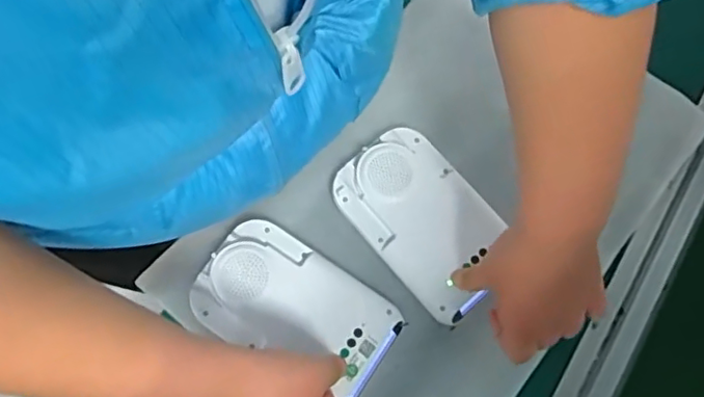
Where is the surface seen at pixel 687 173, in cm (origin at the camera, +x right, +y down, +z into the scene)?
(29.6, -2.2, 54.7)

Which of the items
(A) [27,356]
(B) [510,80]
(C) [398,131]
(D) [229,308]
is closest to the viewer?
(A) [27,356]

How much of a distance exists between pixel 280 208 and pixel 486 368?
0.208 metres

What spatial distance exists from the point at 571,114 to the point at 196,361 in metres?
0.248

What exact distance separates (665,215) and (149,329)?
0.433m

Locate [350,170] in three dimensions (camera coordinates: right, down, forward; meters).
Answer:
(-0.001, -0.023, 0.508)

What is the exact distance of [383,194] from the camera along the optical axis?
19.73 inches

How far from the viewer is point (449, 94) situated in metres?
0.543

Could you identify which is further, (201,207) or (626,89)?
(201,207)

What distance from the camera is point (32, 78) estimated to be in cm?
17.8

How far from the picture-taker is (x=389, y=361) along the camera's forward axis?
48.7cm

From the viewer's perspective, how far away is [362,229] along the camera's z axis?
1.648ft

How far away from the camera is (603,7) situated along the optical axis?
25.7 cm

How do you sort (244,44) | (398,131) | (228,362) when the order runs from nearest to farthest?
1. (244,44)
2. (228,362)
3. (398,131)

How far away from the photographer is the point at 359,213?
0.503m

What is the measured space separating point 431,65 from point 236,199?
23.9cm

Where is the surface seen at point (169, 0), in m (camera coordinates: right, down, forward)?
(-0.050, -0.055, 0.171)

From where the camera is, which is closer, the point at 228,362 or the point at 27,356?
the point at 27,356

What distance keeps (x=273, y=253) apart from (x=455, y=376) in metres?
0.170

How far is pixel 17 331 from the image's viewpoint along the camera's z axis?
0.295m

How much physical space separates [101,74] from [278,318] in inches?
12.26

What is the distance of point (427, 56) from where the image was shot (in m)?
0.547

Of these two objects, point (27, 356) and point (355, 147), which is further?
point (355, 147)
